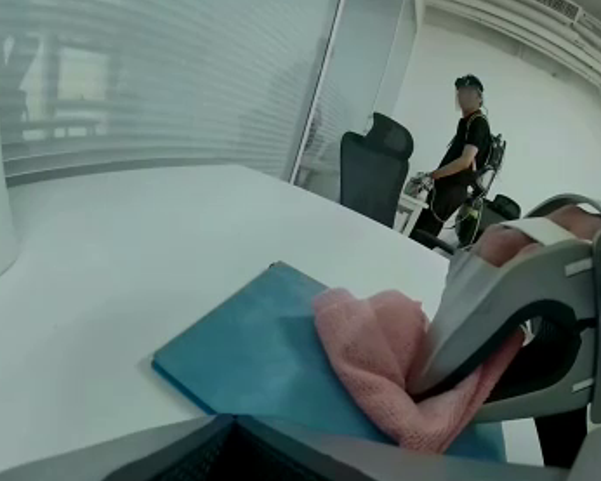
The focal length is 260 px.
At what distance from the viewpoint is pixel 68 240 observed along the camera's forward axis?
17.1 cm

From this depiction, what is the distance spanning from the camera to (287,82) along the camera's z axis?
2.530 ft

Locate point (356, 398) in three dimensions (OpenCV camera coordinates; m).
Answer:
(0.036, 0.086, 0.134)

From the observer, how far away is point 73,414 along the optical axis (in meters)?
0.070

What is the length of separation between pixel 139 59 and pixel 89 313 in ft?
1.397

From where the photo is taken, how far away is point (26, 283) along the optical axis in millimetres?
113

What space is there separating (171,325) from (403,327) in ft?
0.486

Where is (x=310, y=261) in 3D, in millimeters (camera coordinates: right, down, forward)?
(11, 23, 300)

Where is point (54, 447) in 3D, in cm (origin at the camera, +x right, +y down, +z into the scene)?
(-9.5, 8.2, 5.4)

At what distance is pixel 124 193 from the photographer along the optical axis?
0.970 ft

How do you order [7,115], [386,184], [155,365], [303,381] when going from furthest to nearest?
[386,184] > [7,115] > [303,381] > [155,365]

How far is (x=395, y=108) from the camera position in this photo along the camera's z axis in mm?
2813

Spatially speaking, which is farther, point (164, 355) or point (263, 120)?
point (263, 120)

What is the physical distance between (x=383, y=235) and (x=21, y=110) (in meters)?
0.624

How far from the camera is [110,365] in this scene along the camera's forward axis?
10.0cm

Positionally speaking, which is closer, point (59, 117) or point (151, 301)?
point (151, 301)

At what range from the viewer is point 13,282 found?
0.354 feet

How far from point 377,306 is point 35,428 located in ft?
0.662

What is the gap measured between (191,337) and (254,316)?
0.048m

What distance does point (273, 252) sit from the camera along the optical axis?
0.288 m

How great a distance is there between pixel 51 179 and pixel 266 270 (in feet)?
1.092

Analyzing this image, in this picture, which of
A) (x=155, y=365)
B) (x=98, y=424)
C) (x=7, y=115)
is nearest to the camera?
(x=98, y=424)

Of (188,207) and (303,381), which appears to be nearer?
(303,381)
